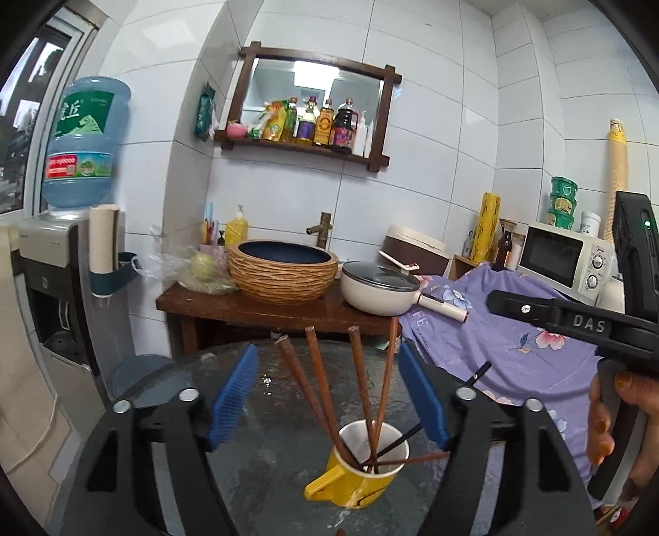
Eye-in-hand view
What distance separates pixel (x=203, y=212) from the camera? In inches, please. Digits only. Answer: 39.9
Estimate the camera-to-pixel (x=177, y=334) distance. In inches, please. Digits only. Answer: 32.1
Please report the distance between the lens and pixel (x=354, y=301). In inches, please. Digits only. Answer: 32.6
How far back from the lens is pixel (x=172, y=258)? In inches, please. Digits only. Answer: 25.6
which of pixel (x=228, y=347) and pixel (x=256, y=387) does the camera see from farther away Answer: pixel (x=228, y=347)
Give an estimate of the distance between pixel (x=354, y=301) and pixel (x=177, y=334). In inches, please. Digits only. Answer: 26.3
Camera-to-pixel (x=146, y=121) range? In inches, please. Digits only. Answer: 20.9
